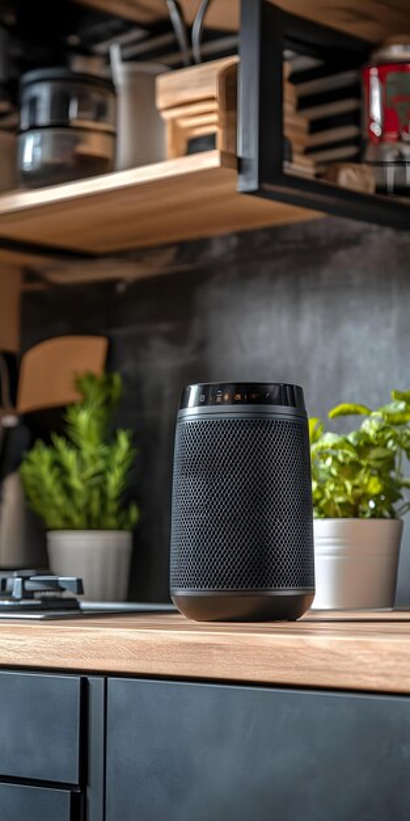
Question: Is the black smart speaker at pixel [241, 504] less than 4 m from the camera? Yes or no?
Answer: yes

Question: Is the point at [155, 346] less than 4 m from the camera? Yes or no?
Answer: yes

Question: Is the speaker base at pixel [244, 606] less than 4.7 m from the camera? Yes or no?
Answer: yes

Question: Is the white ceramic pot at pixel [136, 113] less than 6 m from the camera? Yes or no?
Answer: yes

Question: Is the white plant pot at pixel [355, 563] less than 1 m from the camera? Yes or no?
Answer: no

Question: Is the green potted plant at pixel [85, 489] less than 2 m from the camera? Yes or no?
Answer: no

